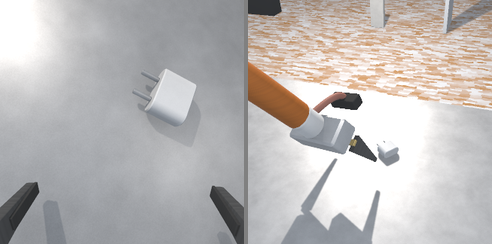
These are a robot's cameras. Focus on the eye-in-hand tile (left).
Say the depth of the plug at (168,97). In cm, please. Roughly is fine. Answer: Looks like 13 cm.
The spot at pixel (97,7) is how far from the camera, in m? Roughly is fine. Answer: About 0.15 m.
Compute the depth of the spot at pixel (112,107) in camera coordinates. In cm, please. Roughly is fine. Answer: 14 cm, roughly.
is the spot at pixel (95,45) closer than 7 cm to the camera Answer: no
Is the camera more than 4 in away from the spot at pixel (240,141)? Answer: yes
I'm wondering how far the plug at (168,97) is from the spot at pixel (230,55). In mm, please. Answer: It's about 105 mm.
